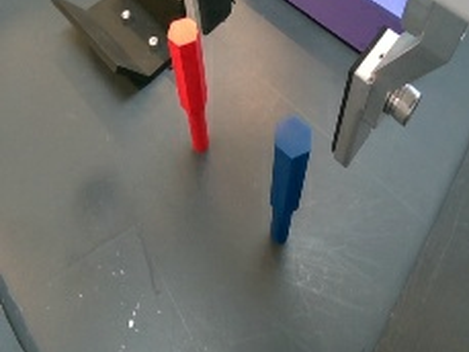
the red peg at x=185, y=44 grip opening: 0.022 meters
the red peg at x=185, y=44 depth from viewpoint: 0.214 meters
